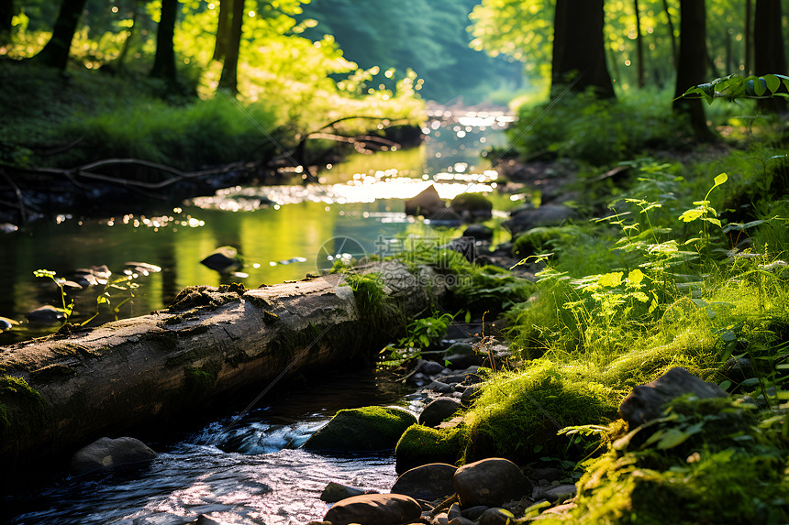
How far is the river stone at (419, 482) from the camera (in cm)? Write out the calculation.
Opposite edges: (393, 484), (454, 491)
Physical size ≈ 30.6 cm
Size in pixels = √((454 - 393)² + (491 - 484)²) = 61 px
Focal length ≈ 660 px
Depth = focal length × physical size / size in pixels = 660 × 30.6 / 61 = 331.1 cm
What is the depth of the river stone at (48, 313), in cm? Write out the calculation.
Opposite edges: (26, 314), (65, 314)
Physical size ≈ 37.0 cm
Size in pixels = 65 - 26 = 39 px
Depth = focal length × physical size / size in pixels = 660 × 37.0 / 39 = 626.2 cm
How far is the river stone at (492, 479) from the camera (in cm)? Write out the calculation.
Opposite edges: (459, 500), (528, 478)
Physical size ≈ 32.6 cm
Size in pixels = √((528 - 459)² + (500 - 478)²) = 72 px
Depth = focal length × physical size / size in pixels = 660 × 32.6 / 72 = 298.8 cm
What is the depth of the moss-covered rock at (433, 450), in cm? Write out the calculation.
Opposite edges: (395, 449), (461, 449)
Physical size ≈ 35.8 cm
Size in pixels = 461 - 395 = 66 px
Depth = focal length × physical size / size in pixels = 660 × 35.8 / 66 = 358.0 cm
